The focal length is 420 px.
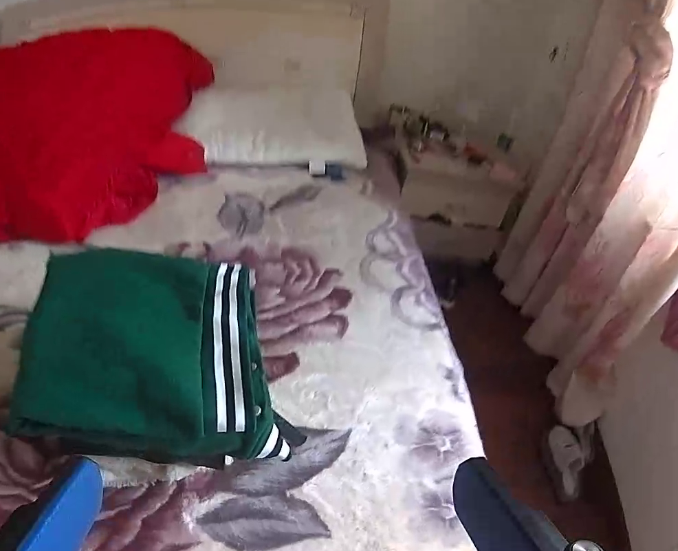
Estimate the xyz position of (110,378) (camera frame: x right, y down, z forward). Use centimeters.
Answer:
(-29.0, 12.7, 47.1)

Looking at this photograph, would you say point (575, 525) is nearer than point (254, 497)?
No

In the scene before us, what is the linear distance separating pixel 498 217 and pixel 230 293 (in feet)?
4.96

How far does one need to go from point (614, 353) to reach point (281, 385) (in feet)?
3.69

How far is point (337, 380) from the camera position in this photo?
819 millimetres

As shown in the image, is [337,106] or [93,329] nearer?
[93,329]

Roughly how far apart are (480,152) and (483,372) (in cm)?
93.7

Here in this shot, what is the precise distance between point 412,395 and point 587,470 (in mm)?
1031

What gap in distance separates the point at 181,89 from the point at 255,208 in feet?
1.89

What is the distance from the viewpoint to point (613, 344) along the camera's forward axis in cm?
119.0

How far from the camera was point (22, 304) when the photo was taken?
808 mm

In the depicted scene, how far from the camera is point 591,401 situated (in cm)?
132.0

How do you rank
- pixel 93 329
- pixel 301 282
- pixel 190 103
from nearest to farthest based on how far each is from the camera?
pixel 93 329 → pixel 301 282 → pixel 190 103

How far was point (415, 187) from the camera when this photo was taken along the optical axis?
1.64 meters

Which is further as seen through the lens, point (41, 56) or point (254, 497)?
point (41, 56)

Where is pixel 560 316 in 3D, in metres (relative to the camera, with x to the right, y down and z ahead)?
(0.894, 0.133, 1.529)

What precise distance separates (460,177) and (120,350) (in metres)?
1.48

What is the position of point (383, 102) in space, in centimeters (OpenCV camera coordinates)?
(19.6, -70.5, 162.6)

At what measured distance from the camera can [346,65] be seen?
1.45 meters

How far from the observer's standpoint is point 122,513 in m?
0.53

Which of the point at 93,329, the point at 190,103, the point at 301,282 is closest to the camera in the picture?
the point at 93,329

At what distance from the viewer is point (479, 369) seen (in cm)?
154.4

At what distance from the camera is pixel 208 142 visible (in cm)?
132.7
